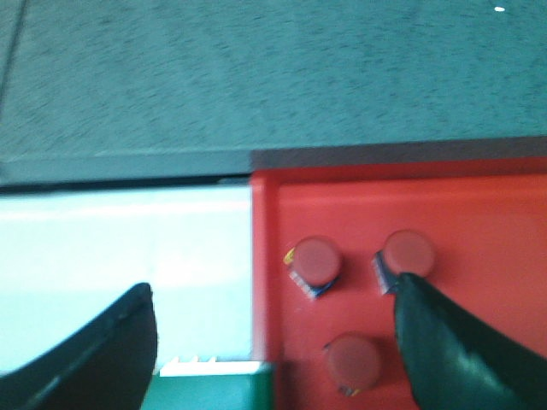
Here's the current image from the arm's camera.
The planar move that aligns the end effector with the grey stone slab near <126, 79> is 13.2 centimetres to the left and 3.6 centimetres up.
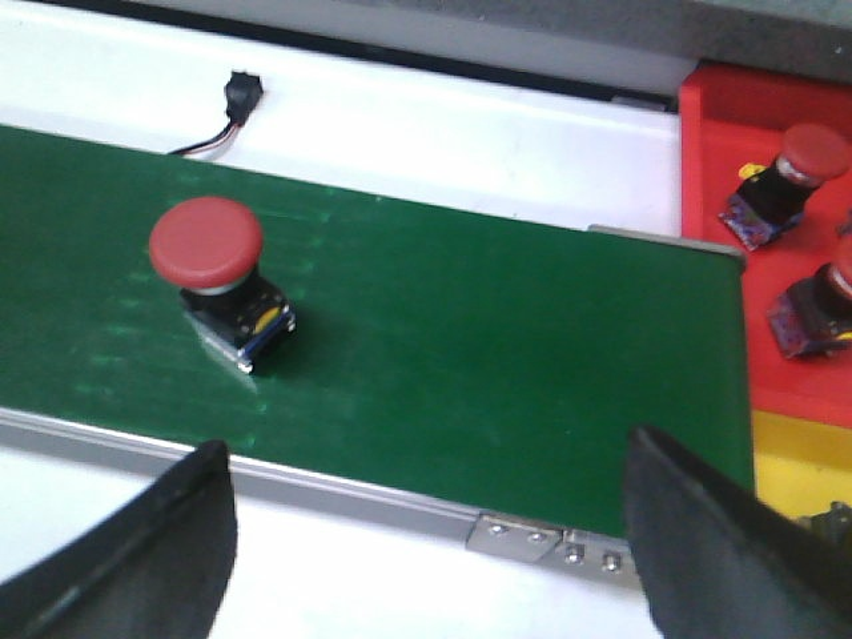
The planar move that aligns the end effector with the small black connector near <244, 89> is 12.6 centimetres to the left and 5.0 centimetres up.
